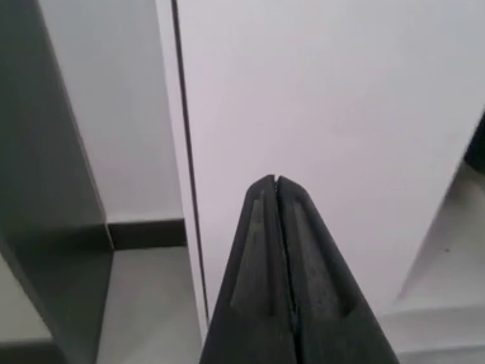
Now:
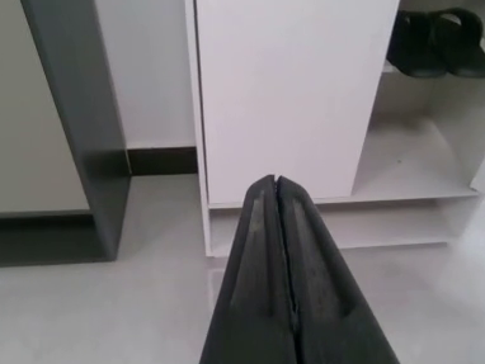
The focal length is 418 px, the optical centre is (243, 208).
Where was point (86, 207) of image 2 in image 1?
[48, 334]
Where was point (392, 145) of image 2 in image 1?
[437, 225]
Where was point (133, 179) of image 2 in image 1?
[117, 255]
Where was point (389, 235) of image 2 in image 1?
[434, 341]
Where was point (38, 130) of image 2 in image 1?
out of view
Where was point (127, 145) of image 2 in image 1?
[107, 219]
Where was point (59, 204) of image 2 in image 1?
[10, 334]
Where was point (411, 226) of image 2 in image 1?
[462, 329]
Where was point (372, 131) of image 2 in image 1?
hidden
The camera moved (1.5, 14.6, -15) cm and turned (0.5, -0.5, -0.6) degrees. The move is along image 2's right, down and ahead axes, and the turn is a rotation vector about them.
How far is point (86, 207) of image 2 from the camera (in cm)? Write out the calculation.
Match in image 1: (48, 334)
Lens distortion: small
Corrected for the turn = (48, 334) rotated by (-0.5, 0.5, 0.6) degrees = (51, 335)
Shift in y = 335 - 207 = 128 px
Pixels from centre = 335 - 208 = 127 px
Depth = (focal length × move down - pixels from centre × move ahead) / shift = (418 × 14.6 - 127 × (-15)) / 128 = (6102.8 - (-1905)) / 128 = 8007.8 / 128 = 62.6 cm
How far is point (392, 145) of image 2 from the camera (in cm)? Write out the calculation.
Match in image 1: (437, 225)
Lens distortion: small
Corrected for the turn = (437, 225) rotated by (-0.5, 0.5, 0.6) degrees = (441, 231)
Shift in y = 231 - 145 = 86 px
Pixels from centre = 231 - 208 = 23 px
Depth = (focal length × move down - pixels from centre × move ahead) / shift = (418 × 14.6 - 23 × (-15)) / 86 = (6102.8 - (-345)) / 86 = 6447.8 / 86 = 75.0 cm
